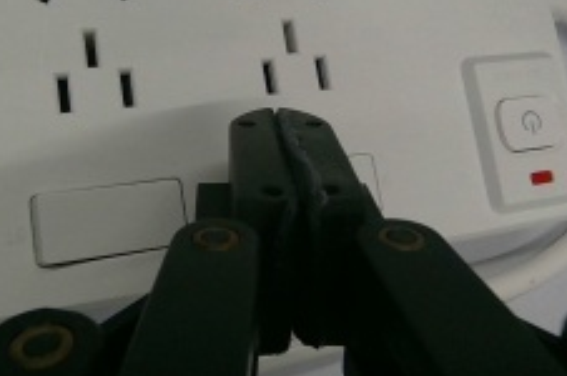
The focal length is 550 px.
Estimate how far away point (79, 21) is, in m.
0.114
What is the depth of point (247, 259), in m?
0.070
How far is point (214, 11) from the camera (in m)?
0.121
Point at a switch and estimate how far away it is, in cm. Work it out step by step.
Position in the image: (528, 116)
Opposite edges: (528, 96), (528, 149)
Span in pixels = 149 - 96 = 53 px
Real span ≈ 1.3 cm
Depth = focal length · real span / span in pixels = 550 · 1.3 / 53 = 13.5 cm
